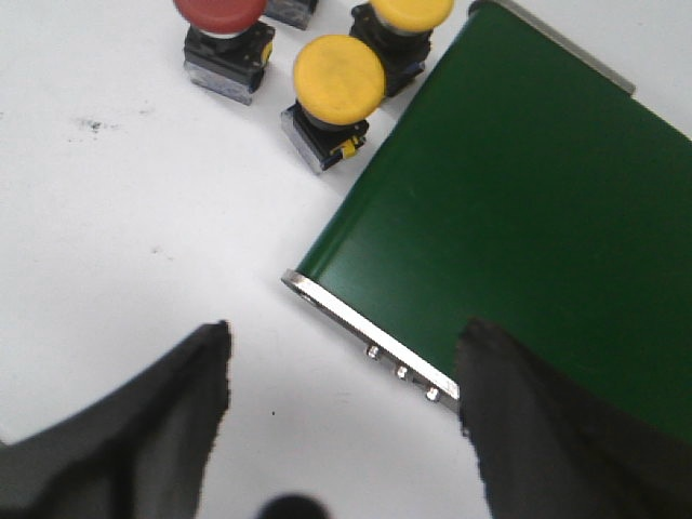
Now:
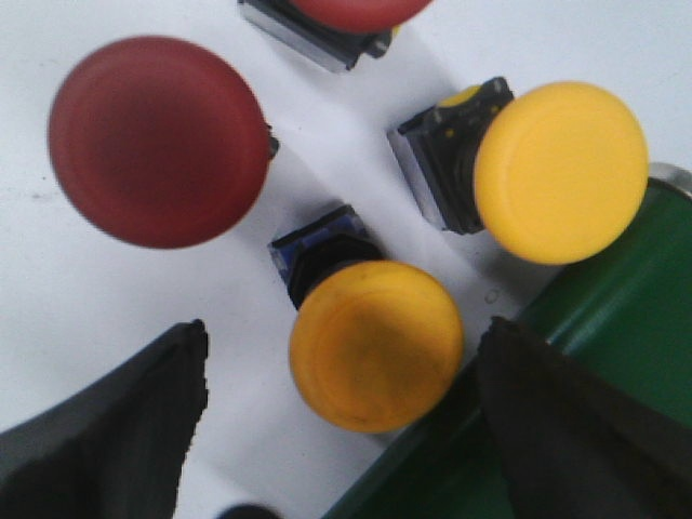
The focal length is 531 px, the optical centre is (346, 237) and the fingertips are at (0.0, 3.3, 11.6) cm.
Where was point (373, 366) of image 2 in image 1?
[336, 77]
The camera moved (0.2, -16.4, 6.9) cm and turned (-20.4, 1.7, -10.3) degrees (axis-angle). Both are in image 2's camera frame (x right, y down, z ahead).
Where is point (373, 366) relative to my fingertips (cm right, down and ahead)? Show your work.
In image 1: (336, 77)
Lens distortion: small
Corrected for the turn = (336, 77) rotated by (20.4, -1.7, 10.3) degrees = (371, -165)
Shift in y = -165 − 366 = -531 px
Pixels from centre = -165 − 237 = -402 px
Depth = (focal length × move down − pixels from centre × move ahead) / shift = (531 × (-16.4) − (-402) × 6.9) / (-531) = (-8708.4 − (-2773.8)) / (-531) = -5934.6 / (-531) = 11.2 cm
Right of the camera = (x − centre x) × depth / focal length = (373 − 346) × 11.2 / 531 = 0.6 cm
Down from the camera = (y − centre y) × depth / focal length = (366 − 237) × 11.2 / 531 = 2.7 cm
From the fingertips = (right, down, depth) − fingertips = (0.6, 2.7, 11.2) − (0.0, 3.3, 11.6) = (0.6, -0.6, -0.4) cm
Is that point where the fingertips would close? yes
